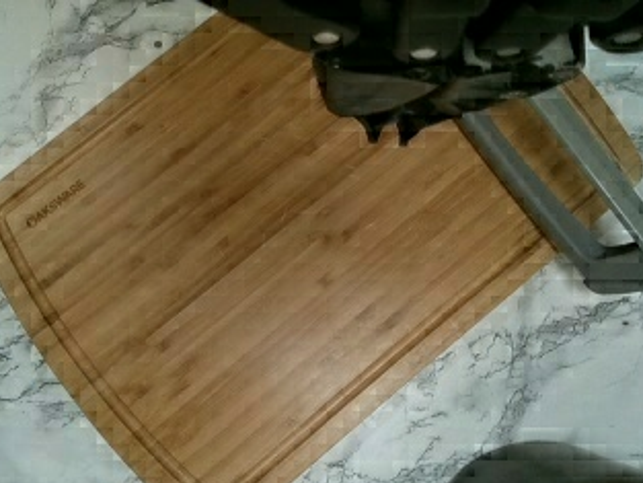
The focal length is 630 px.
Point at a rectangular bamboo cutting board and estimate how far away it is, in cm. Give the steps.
Pixel: (266, 268)
Opposite edges: (125, 85), (377, 405)
Apparent size = √((377 - 125)² + (405 - 85)²) = 407 px
Physical size ≈ 28.8 cm
Distance = focal length × physical size / apparent size = 630 × 28.8 / 407 = 44.6 cm
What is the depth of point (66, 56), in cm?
46.8
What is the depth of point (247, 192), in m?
0.45
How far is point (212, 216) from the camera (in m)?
0.45
